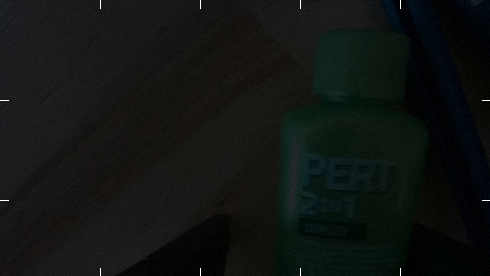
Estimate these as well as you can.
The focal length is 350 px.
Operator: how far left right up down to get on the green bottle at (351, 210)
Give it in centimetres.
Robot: right: 0.6 cm, up: 2.0 cm
